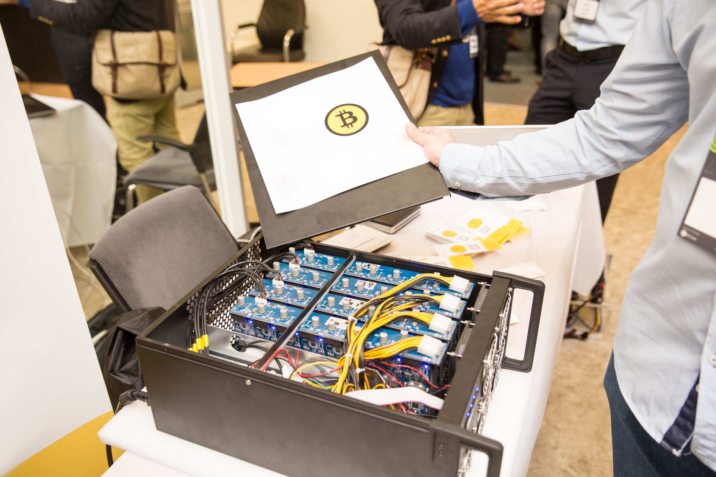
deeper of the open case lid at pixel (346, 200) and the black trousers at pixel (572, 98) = black trousers
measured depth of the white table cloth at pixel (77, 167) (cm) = 284
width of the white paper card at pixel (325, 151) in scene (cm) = 36
